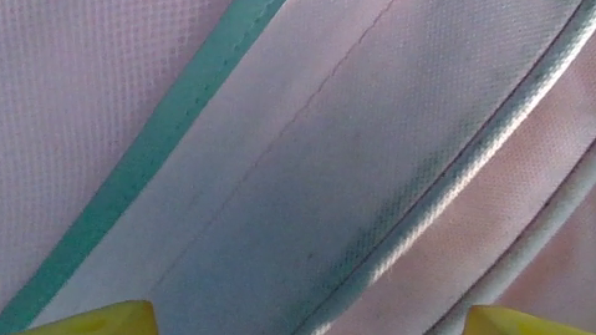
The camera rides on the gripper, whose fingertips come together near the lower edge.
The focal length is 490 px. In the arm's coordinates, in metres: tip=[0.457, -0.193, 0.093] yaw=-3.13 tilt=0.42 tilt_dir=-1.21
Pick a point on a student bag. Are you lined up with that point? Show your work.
Student bag: pixel (92, 41)
Where the gripper would land: (314, 313)
Offset right in the picture ~ -0.048 m
Offset up in the picture ~ 0.057 m
Picture right, in the arm's axes = (cos(yaw), sin(yaw)) = (cos(-3.13), sin(-3.13)) = (-1.000, -0.012)
Picture up, in the arm's axes = (-sin(yaw), cos(yaw)) = (0.012, -1.000)
Move = offset right * picture right + offset up * picture up = -0.048 * (-1.000, -0.012) + 0.057 * (0.012, -1.000) = (0.049, -0.056) m
Goal = tip + move = (0.457, -0.193) + (0.049, -0.056) = (0.506, -0.249) m
Length of the move = sqrt(0.049**2 + (-0.056)**2) = 0.074 m
Lined up (within 0.02 m)? 0.074 >= 0.02, so no
